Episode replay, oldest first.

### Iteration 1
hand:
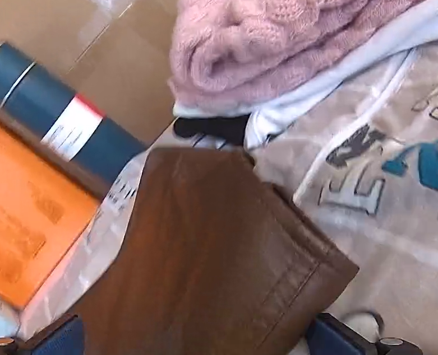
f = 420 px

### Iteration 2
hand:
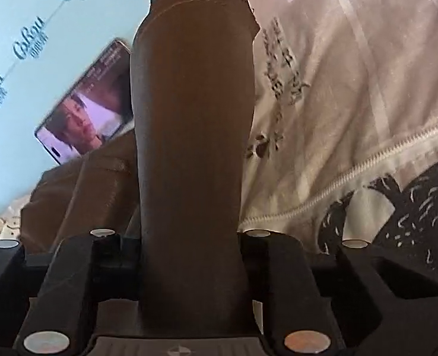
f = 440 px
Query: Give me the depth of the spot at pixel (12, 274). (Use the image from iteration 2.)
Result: 7.8 centimeters
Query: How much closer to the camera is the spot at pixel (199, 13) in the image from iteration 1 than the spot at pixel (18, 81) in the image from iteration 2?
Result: 17.3 centimeters
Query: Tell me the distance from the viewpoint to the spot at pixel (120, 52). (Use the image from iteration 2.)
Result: 44.6 centimeters
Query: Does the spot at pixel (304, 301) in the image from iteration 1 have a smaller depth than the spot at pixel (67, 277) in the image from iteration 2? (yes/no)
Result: no
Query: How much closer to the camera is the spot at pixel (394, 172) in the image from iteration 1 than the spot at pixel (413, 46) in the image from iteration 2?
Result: 2.4 centimeters
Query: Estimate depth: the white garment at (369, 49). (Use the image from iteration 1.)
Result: 22.9 centimeters
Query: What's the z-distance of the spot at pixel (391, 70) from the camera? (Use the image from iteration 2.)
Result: 18.6 centimeters
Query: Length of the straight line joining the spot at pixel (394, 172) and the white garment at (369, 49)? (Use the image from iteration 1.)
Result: 10.3 centimeters
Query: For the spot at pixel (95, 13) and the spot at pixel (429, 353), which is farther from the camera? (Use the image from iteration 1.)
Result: the spot at pixel (95, 13)
